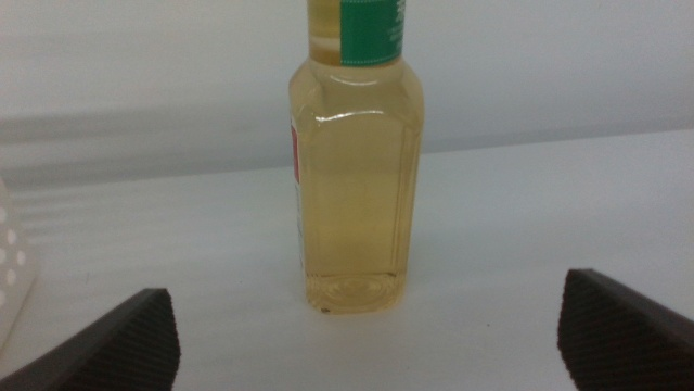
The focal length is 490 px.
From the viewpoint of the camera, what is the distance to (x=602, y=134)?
1.690 feet

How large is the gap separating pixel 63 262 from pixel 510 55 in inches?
15.44

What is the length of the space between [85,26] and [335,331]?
284 millimetres

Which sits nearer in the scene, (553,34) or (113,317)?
(113,317)

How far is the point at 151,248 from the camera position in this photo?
335mm

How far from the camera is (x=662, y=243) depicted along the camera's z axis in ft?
1.11

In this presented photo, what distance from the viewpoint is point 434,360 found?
26.6 cm

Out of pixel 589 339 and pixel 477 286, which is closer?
pixel 589 339

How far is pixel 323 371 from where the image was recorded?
0.26 metres

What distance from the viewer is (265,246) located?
0.34 metres

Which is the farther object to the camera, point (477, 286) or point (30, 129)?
point (30, 129)

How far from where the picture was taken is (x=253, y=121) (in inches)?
17.03

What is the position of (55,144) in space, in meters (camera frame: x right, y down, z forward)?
(-0.245, -0.044, 0.408)

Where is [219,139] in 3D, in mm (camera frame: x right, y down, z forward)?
(-118, -52, 436)

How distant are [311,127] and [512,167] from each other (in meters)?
0.25

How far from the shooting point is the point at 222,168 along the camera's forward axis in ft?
1.49

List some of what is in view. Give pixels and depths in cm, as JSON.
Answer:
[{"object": "dustbin", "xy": [9, 270], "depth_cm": 27.3}]

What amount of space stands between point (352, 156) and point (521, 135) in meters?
0.33
